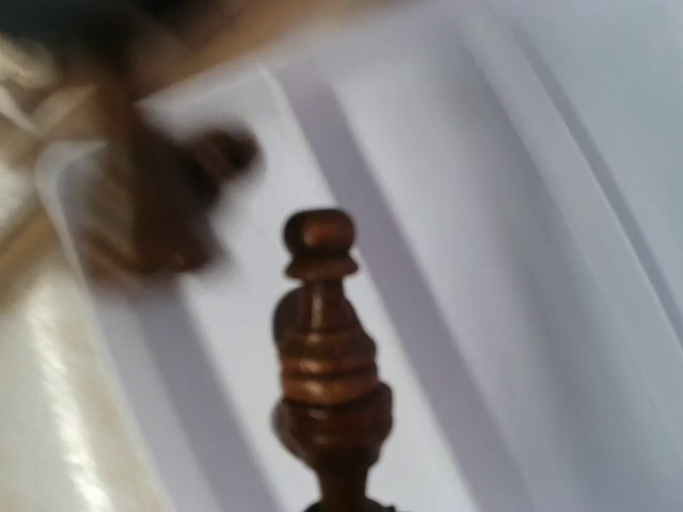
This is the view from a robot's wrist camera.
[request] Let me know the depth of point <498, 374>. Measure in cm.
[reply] Around 18.3 cm.
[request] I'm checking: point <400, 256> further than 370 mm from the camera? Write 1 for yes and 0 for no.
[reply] 0
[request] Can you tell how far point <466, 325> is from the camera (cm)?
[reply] 18.6 cm from the camera.
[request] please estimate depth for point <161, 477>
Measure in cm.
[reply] I'd estimate 17.8 cm.
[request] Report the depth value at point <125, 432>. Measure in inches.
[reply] Maybe 7.1 in.
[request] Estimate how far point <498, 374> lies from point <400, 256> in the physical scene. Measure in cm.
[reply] That's roughly 5.4 cm.
